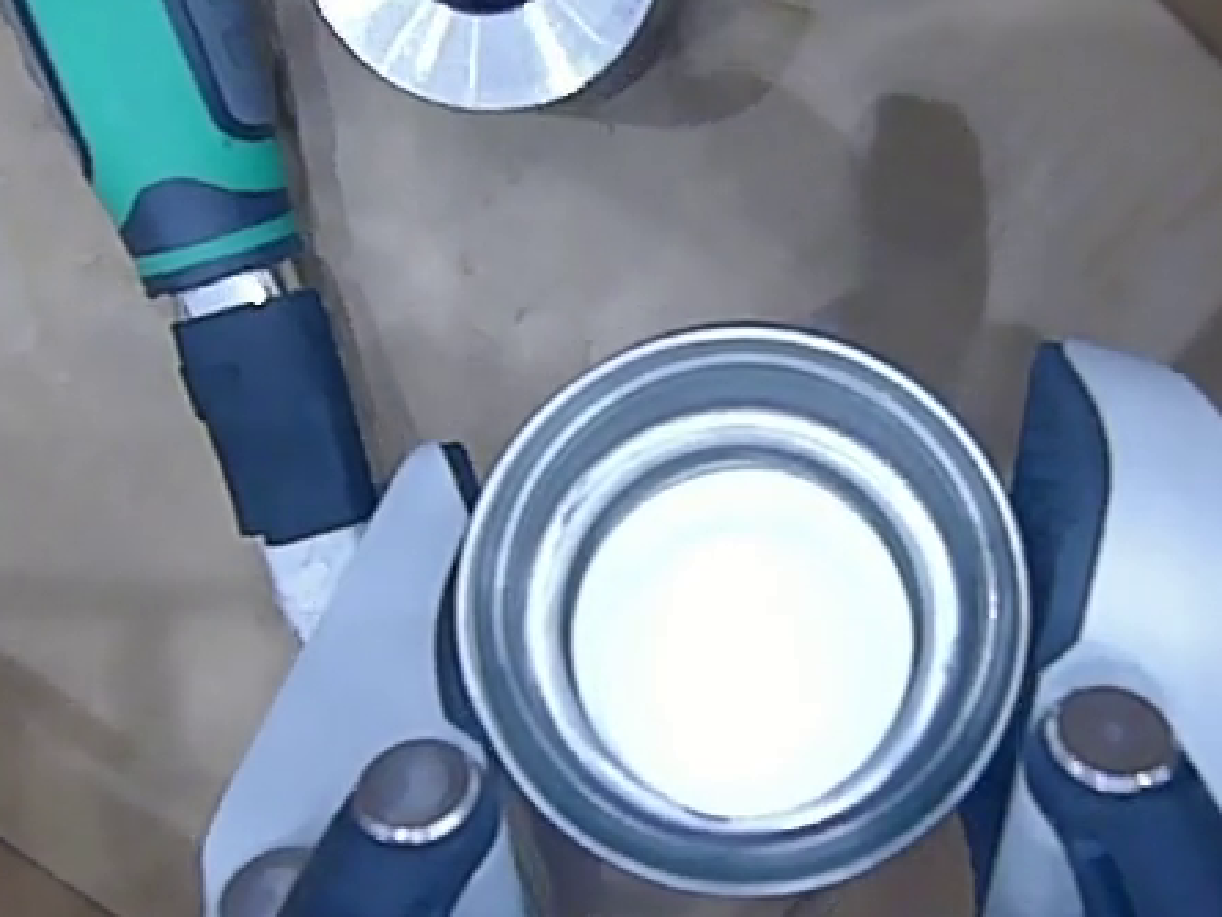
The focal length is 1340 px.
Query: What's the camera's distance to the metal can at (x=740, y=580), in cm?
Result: about 8.9cm
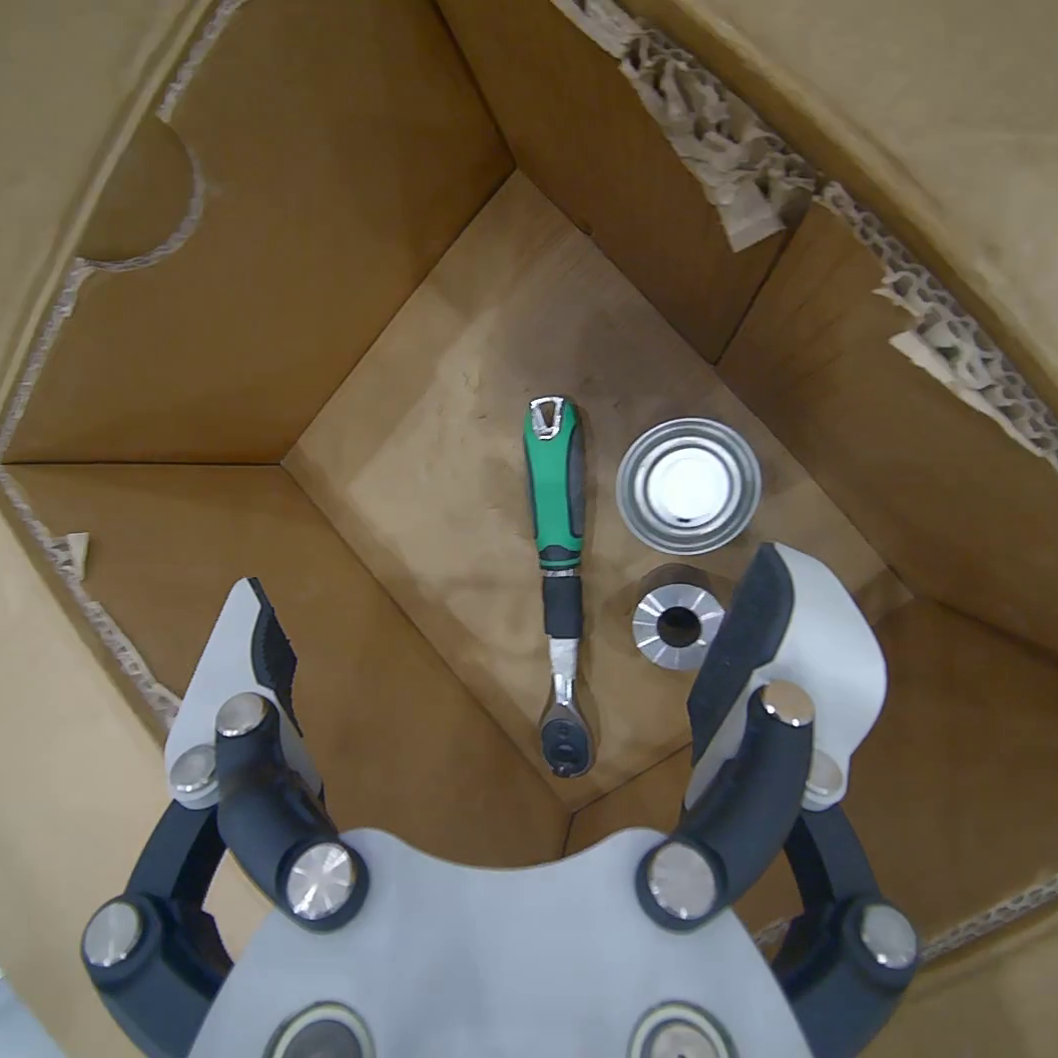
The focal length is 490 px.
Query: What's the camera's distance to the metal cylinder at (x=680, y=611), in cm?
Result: about 20.8cm
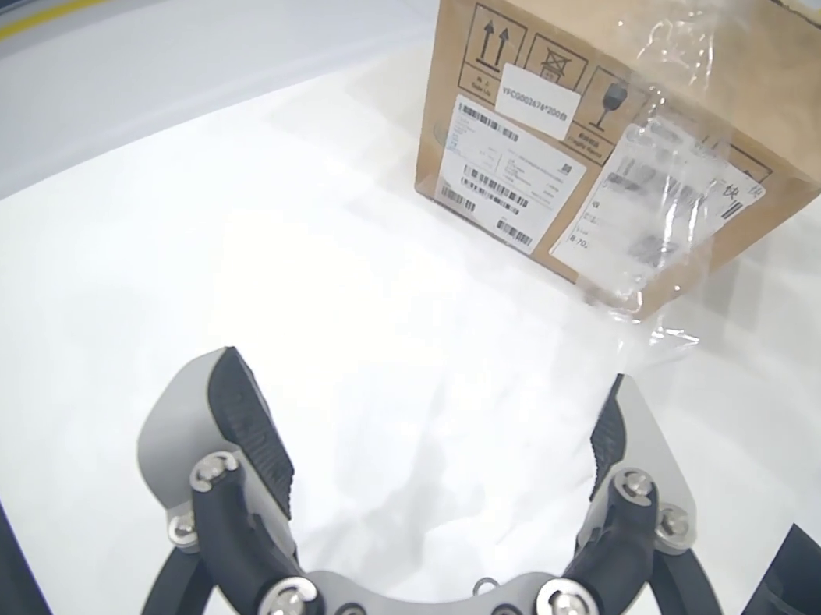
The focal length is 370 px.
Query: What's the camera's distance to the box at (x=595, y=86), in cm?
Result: about 20.0cm
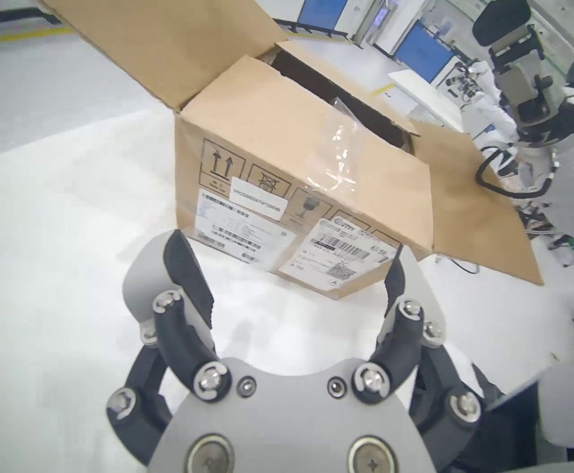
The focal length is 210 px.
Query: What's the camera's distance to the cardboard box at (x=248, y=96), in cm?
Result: about 17.9cm
